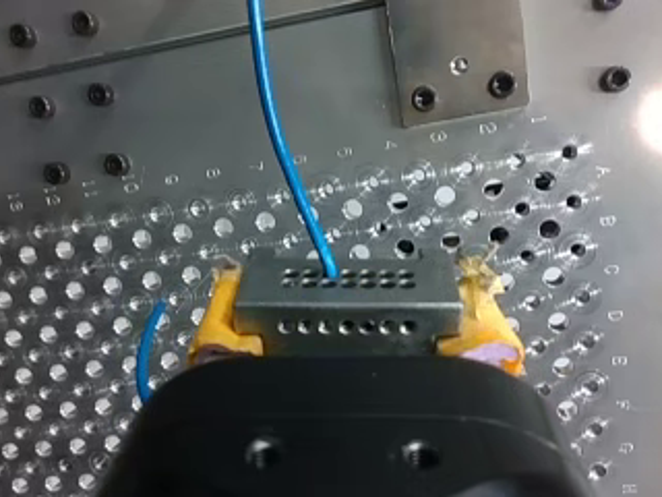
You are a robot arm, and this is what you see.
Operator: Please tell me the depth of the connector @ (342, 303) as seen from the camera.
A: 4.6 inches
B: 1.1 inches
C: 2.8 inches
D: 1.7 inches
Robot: A: 4.6 inches
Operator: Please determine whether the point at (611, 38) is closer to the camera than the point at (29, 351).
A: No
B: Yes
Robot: B: Yes
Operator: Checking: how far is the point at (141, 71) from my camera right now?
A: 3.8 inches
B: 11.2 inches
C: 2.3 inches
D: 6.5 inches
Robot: B: 11.2 inches
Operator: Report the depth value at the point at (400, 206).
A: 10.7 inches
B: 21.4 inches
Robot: A: 10.7 inches
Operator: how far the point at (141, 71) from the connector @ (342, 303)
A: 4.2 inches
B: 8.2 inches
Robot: B: 8.2 inches
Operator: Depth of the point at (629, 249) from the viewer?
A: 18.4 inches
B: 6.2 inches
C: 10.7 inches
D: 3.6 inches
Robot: C: 10.7 inches
